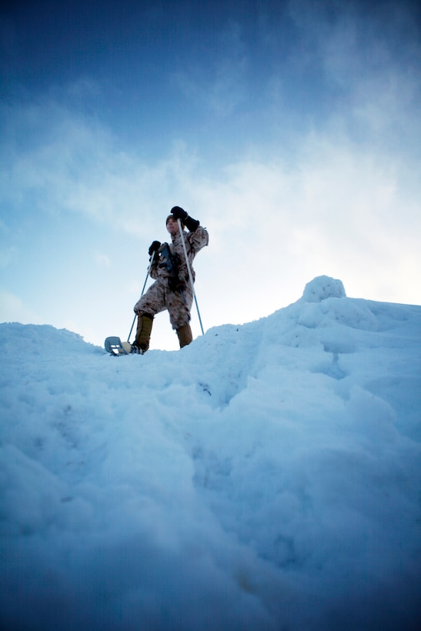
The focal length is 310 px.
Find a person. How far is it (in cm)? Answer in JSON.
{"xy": [170, 280], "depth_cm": 340.1}
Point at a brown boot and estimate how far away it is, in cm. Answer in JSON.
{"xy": [143, 332], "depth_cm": 312.1}
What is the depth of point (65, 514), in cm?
102.6
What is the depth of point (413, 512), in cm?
102.9
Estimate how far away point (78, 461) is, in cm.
117.8
